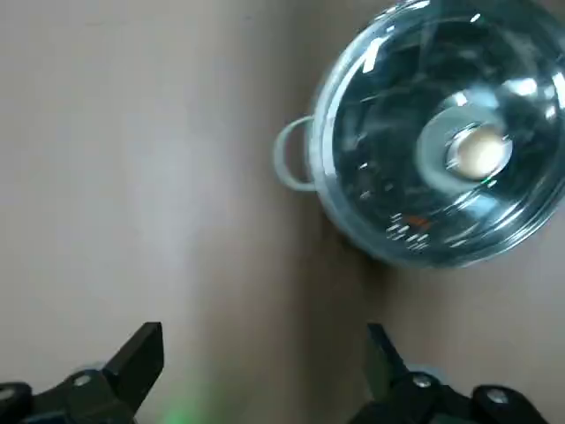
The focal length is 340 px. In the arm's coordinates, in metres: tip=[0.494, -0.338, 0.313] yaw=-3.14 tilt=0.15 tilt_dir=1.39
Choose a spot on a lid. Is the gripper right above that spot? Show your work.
Lid: pixel (441, 132)
Spot straight below the gripper: (287, 191)
Offset right in the image ≈ 0.124 m
Offset up in the image ≈ 0.082 m
Image right, in the arm's axes = (cos(yaw), sin(yaw)) = (cos(-3.14), sin(-3.14)) = (-1.000, -0.002)
Image up, in the arm's axes = (-sin(yaw), cos(yaw)) = (0.002, -1.000)
Move = offset right · image right + offset up · image up = 0.124 · (-1.000, -0.002) + 0.082 · (0.002, -1.000) = (-0.124, -0.082) m
New position = tip + move = (0.494, -0.338) + (-0.124, -0.082) = (0.370, -0.420) m
Distance to move = √((-0.124)² + (-0.082)²) = 0.149 m
Lined up (within 0.02 m)? 0.149 ≥ 0.02, so no
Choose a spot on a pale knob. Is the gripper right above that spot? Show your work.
Pale knob: pixel (478, 153)
Spot straight below the gripper: (287, 191)
Offset right in the image ≈ 0.144 m
Offset up in the image ≈ 0.068 m
Image right, in the arm's axes = (cos(yaw), sin(yaw)) = (cos(-3.14), sin(-3.14)) = (-1.000, -0.002)
Image up, in the arm's axes = (-sin(yaw), cos(yaw)) = (0.002, -1.000)
Move = offset right · image right + offset up · image up = 0.144 · (-1.000, -0.002) + 0.068 · (0.002, -1.000) = (-0.144, -0.068) m
New position = tip + move = (0.494, -0.338) + (-0.144, -0.068) = (0.350, -0.406) m
Distance to move = √((-0.144)² + (-0.068)²) = 0.159 m
Lined up (within 0.02 m)? 0.159 ≥ 0.02, so no
